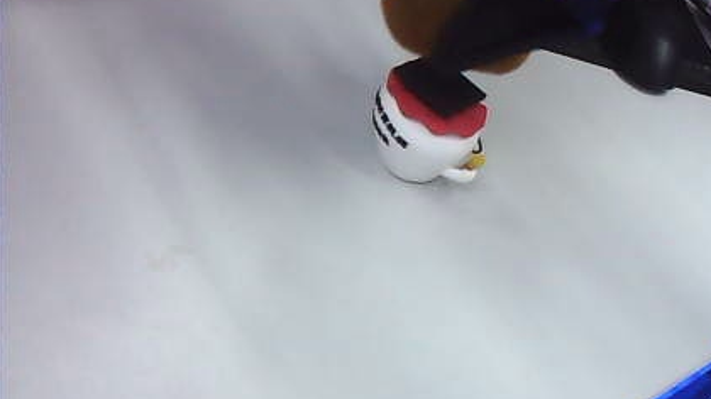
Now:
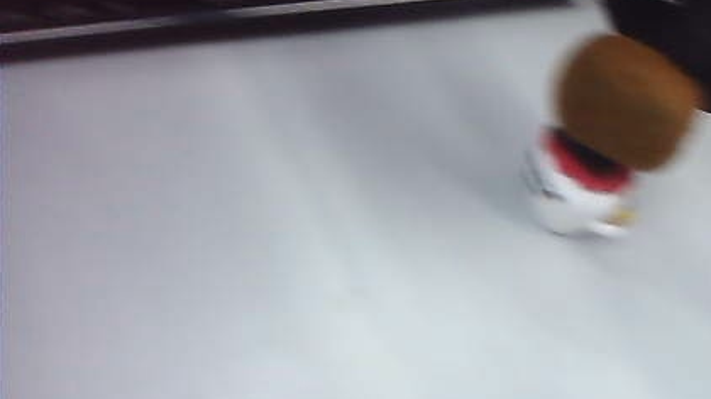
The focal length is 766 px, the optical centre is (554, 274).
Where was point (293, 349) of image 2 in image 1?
[120, 314]
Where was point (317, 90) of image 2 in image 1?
[139, 33]
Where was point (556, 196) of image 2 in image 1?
[405, 143]
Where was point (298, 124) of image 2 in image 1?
[118, 71]
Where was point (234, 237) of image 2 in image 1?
[47, 197]
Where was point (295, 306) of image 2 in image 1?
[121, 269]
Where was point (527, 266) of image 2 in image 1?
[379, 217]
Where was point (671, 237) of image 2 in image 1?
[529, 184]
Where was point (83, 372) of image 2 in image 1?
out of view
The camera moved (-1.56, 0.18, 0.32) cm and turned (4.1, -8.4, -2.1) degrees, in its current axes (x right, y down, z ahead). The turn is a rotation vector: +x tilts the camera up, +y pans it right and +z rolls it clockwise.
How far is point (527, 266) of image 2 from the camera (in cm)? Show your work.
In image 1: (379, 217)
Lens distortion: small
Without the rotation = (379, 217) rotated by (-4.1, 8.4, 2.1) degrees = (496, 268)
Parallax in x = 496 − 527 = -31 px
Pixels from centre = 496 − 554 = -58 px
Depth = (focal length × move right − pixels from centre × move ahead) / parallax = (766 × (-1.56) − (-58) × 0.32) / (-31) = (-1194.96 − (-18.56)) / (-31) = -1176.4 / (-31) = 37.9 cm
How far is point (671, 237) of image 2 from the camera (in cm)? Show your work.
In image 1: (529, 184)
Lens distortion: small
Without the rotation = (529, 184) rotated by (-4.1, 8.4, 2.1) degrees = (644, 240)
Parallax in x = 644 − 671 = -27 px
Pixels from centre = 644 − 554 = 90 px
Depth = (focal length × move right − pixels from centre × move ahead) / parallax = (766 × (-1.56) − 90 × 0.32) / (-27) = (-1194.96 − 28.8) / (-27) = -1223.76 / (-27) = 45.3 cm
